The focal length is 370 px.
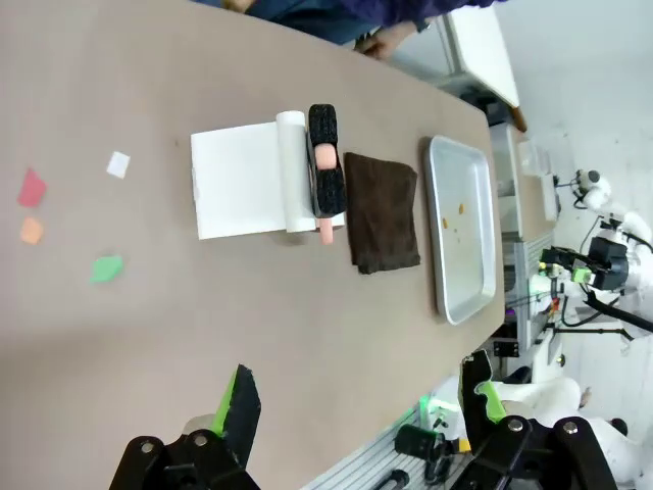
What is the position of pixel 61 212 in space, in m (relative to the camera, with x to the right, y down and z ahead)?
(-0.214, -0.030, 0.245)

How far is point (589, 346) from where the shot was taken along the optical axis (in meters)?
3.11

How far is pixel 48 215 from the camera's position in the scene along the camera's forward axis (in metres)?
0.24

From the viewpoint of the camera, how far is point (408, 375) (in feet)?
1.98

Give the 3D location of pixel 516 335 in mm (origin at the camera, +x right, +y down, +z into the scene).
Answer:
(1117, 499, 1948)

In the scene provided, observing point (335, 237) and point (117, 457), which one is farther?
point (335, 237)

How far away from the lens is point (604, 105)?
9.515ft

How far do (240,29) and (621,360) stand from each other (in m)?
4.21

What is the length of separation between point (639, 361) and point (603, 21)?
10.594 feet

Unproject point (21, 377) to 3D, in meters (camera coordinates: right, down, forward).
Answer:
(-0.242, 0.100, 0.209)

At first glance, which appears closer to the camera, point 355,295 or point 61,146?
point 61,146

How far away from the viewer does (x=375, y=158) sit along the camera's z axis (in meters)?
0.55

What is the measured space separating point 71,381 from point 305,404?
27.7 cm

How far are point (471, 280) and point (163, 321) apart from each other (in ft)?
2.29

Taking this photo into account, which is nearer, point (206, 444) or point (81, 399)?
point (206, 444)

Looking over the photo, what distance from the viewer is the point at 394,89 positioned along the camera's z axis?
2.004 ft

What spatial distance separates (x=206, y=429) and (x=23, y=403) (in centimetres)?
24.4

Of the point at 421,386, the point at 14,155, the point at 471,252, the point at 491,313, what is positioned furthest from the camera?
the point at 491,313

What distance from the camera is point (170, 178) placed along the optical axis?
1.048 ft

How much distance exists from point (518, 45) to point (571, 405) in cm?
345.8

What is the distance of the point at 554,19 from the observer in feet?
7.39

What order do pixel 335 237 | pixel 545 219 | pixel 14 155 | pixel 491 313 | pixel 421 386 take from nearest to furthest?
pixel 14 155 → pixel 335 237 → pixel 421 386 → pixel 491 313 → pixel 545 219

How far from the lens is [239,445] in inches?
4.20
